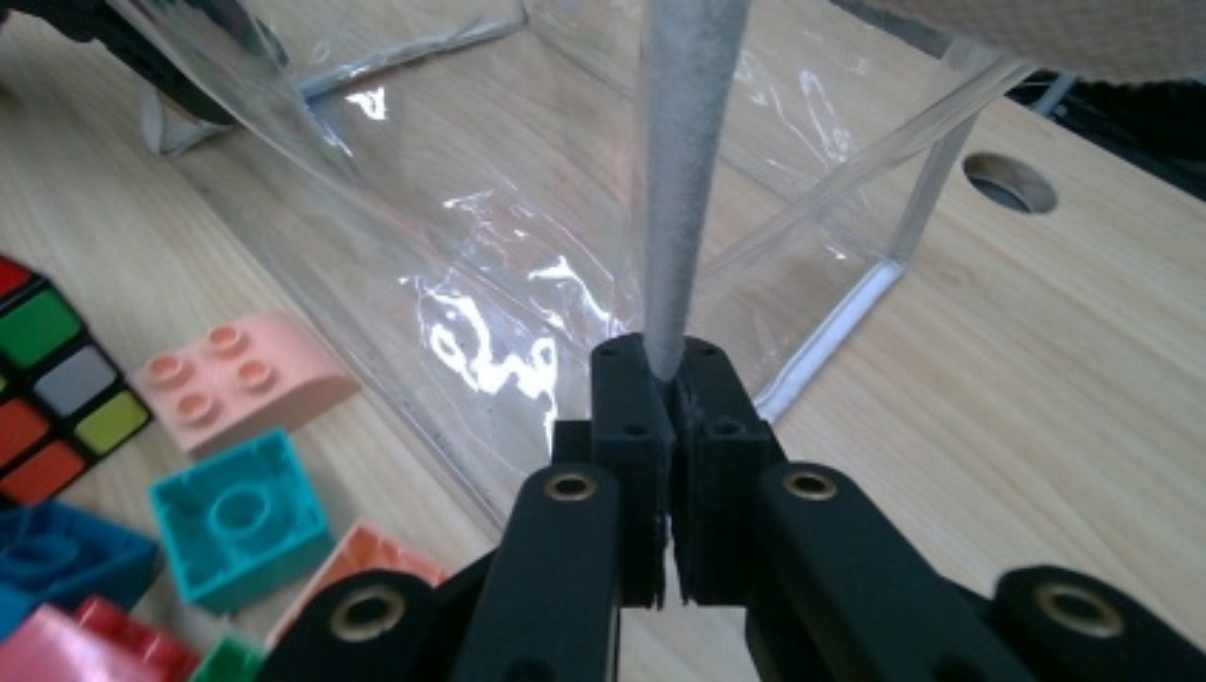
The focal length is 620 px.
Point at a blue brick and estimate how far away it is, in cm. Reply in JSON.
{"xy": [240, 518], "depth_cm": 15.1}
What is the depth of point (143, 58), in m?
0.198
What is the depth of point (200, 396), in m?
0.163
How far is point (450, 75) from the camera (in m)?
0.300
